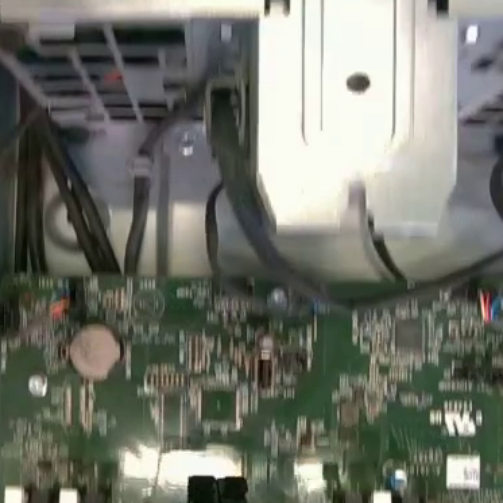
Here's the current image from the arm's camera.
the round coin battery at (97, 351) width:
2.2 centimeters
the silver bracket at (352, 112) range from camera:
12.8 centimeters
